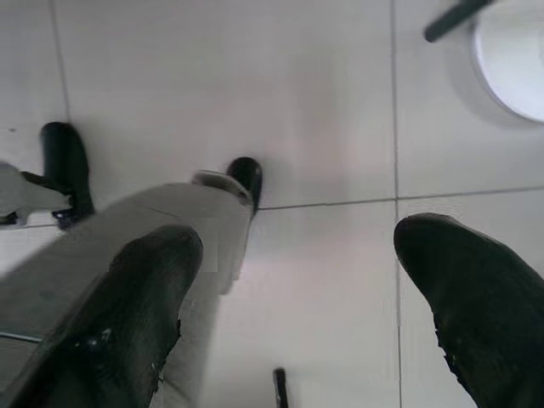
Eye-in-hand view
line length pixel (482, 356) to pixel (68, 110) (mm) = 653
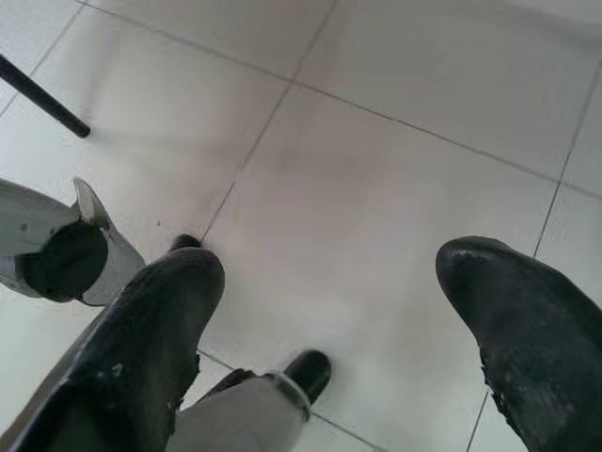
line length pixel (243, 242) to pixel (533, 397) (mm) = 635
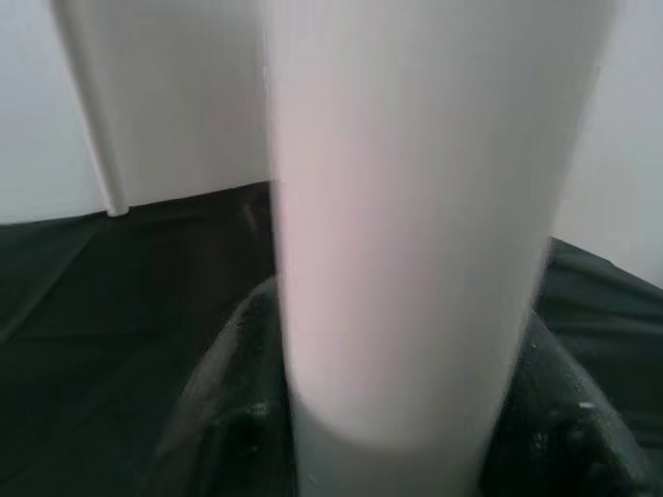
line length pixel (226, 359) to pixel (400, 470) (mm) = 29
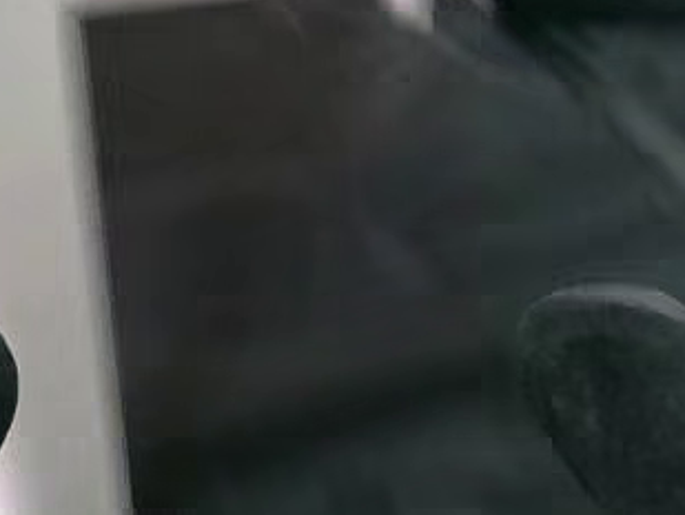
line length pixel (643, 347) to pixel (635, 409) (mm) = 6
